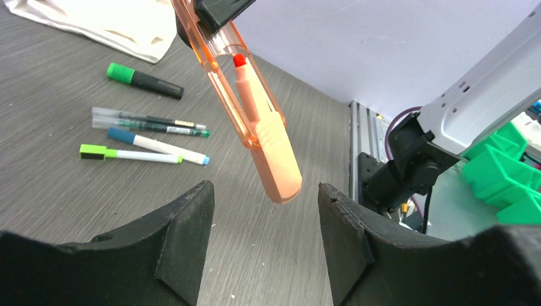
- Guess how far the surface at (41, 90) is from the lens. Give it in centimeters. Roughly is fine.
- 33 centimeters
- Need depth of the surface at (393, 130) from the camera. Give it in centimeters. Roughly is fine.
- 40 centimeters
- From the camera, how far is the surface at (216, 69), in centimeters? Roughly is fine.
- 12 centimeters
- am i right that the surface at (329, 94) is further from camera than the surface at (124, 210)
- Yes
